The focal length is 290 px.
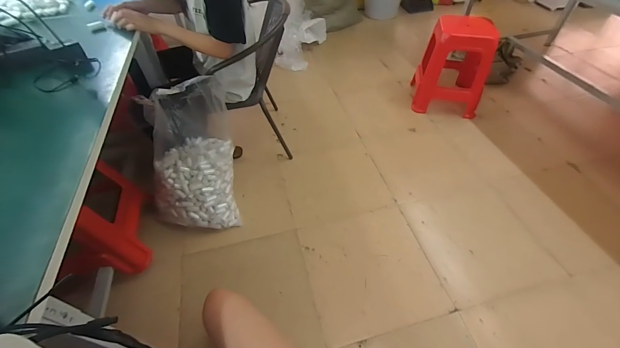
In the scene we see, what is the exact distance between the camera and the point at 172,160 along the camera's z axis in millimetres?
1207

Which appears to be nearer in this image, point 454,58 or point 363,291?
point 363,291

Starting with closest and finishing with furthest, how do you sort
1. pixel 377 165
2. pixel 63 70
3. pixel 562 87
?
pixel 63 70 < pixel 377 165 < pixel 562 87

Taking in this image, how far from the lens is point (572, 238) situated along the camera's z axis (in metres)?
1.17

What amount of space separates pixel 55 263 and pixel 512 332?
129.1 cm

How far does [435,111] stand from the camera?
5.913 feet

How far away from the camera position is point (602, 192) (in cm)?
141.8

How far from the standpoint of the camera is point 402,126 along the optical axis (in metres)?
1.80

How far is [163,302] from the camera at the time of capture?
1.01 metres

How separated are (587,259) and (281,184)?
4.340 ft

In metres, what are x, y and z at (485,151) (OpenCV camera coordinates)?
(0.947, -0.120, 1.557)

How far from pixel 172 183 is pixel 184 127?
23.5 centimetres

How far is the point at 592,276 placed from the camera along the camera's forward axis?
110.9 centimetres

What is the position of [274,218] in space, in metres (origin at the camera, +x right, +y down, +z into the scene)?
(-0.166, 0.207, 1.345)

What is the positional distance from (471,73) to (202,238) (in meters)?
1.91

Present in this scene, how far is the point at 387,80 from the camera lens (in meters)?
2.16

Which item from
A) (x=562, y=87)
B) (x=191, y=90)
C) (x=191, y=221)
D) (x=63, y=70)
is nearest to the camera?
(x=63, y=70)

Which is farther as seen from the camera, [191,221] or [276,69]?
[276,69]

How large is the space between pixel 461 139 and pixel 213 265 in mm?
1470

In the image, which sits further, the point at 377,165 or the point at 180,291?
the point at 377,165

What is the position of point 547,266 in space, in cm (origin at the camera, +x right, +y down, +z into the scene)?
(94.1, 36.9, 114.5)

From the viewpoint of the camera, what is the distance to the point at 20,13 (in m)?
1.19

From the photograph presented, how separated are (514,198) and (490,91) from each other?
1.12m
